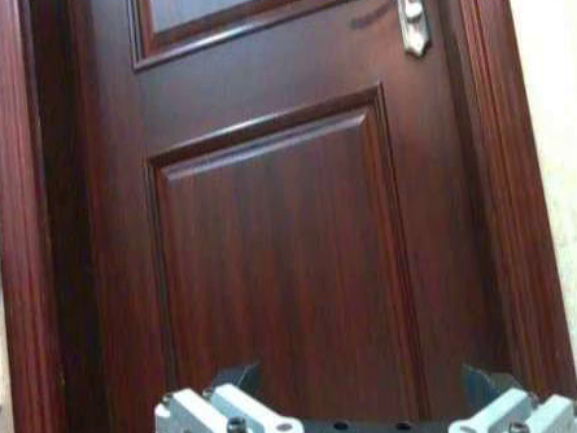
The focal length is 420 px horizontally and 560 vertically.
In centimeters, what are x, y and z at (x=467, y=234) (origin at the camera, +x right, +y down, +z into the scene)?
(29.5, 2.1, 66.4)

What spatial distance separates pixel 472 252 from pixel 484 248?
0.041m

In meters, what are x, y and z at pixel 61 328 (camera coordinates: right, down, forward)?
(-0.371, 0.140, 0.745)

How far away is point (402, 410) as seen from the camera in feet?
2.237

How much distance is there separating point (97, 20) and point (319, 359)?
0.660 metres

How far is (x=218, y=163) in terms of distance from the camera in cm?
80.4

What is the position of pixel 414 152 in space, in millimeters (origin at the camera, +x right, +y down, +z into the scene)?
(217, -83, 709)

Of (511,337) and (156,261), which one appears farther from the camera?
(156,261)

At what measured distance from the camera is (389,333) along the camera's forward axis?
69.7 cm

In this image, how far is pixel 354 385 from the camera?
70.7 cm

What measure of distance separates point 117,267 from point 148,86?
26.5 cm

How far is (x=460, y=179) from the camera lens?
0.675 m

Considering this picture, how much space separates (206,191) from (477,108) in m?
0.483

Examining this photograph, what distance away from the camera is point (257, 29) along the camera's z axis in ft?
2.647

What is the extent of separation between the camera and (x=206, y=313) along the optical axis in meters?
0.786

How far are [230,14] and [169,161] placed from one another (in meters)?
0.236

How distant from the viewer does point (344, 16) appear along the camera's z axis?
76.4cm

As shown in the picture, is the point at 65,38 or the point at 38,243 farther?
the point at 65,38

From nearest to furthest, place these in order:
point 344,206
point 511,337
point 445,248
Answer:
point 511,337 < point 445,248 < point 344,206

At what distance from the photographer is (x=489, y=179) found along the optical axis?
58.0 cm

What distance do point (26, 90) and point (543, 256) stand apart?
0.844 meters

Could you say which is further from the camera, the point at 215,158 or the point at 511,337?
the point at 215,158

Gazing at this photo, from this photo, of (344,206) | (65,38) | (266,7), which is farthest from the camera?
(65,38)
